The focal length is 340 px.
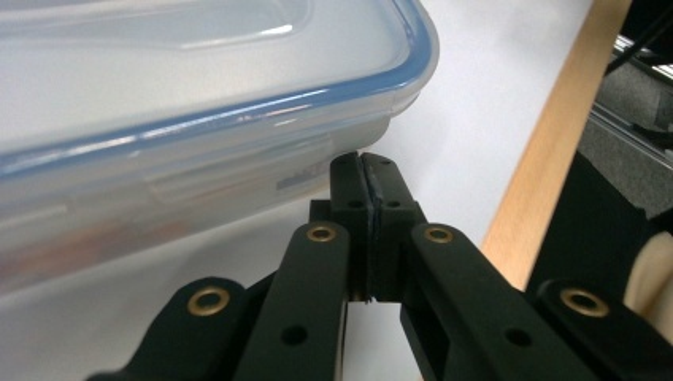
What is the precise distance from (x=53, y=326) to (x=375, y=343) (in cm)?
9.2

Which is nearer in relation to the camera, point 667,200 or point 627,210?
point 627,210

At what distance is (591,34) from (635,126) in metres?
1.126

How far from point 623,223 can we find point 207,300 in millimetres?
338

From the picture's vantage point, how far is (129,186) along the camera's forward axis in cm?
8.6

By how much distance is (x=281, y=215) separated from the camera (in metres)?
0.110

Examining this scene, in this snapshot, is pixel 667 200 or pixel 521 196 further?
pixel 667 200

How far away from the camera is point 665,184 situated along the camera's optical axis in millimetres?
1012

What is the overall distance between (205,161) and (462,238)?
0.201 feet

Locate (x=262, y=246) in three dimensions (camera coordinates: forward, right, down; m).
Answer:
(0.104, -0.022, 0.017)

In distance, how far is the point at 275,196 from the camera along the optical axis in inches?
4.20

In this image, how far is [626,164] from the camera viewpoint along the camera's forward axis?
1.010 m

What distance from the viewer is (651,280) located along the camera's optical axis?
0.828 ft

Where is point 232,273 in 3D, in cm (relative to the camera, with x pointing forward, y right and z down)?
(10.1, -3.0, 2.5)

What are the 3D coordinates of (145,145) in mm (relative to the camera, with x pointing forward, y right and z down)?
(72, -40, -9)

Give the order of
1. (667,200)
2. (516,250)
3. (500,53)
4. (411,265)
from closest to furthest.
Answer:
(411,265) < (516,250) < (500,53) < (667,200)

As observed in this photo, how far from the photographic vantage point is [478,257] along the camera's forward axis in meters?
0.066

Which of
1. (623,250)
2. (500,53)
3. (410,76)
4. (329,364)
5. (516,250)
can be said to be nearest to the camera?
(329,364)

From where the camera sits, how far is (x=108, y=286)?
9.0cm

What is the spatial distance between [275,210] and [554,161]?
0.152 meters

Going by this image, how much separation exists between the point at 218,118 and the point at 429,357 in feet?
0.221

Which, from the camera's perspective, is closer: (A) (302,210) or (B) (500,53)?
(A) (302,210)

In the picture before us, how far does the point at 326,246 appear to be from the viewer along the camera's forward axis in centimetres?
7.2
